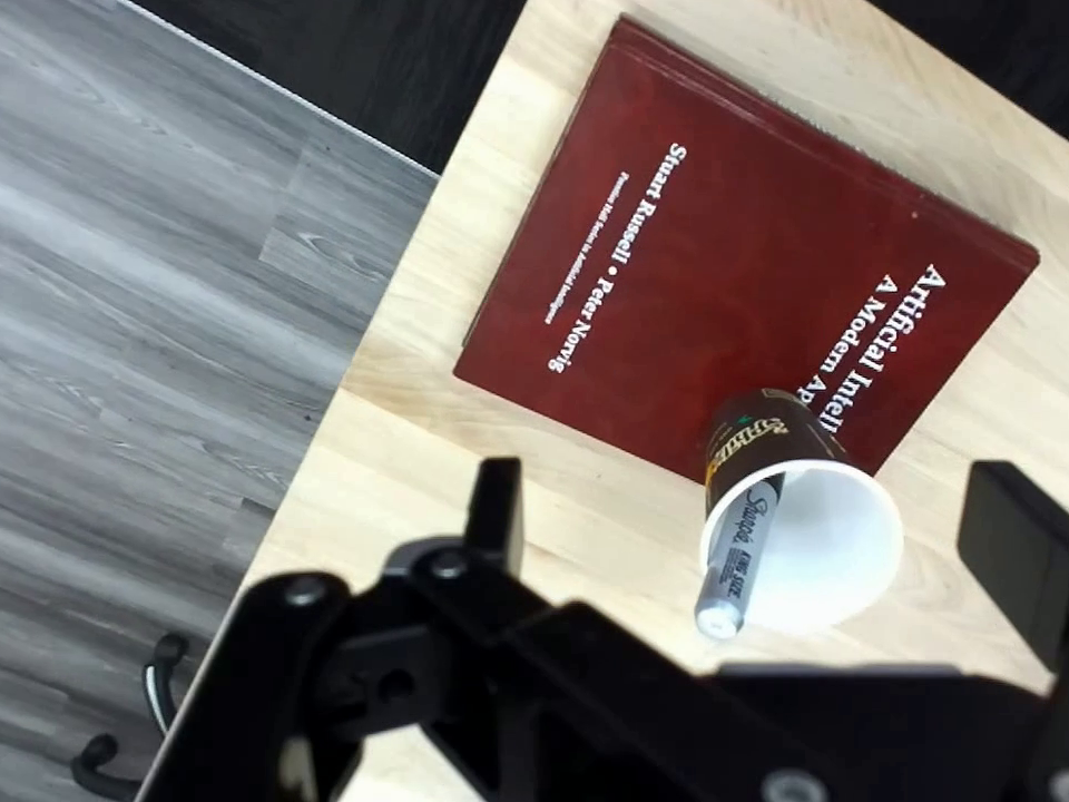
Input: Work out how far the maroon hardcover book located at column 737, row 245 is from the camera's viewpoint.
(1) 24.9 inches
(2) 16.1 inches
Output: (2) 16.1 inches
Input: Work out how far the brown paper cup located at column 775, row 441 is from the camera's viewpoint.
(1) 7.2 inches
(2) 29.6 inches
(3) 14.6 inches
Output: (3) 14.6 inches
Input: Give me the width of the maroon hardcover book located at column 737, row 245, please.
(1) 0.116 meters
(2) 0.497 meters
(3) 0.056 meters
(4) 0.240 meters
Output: (4) 0.240 meters
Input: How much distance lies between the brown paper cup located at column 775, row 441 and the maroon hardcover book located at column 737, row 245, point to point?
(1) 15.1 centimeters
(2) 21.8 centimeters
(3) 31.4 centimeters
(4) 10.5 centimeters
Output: (4) 10.5 centimeters
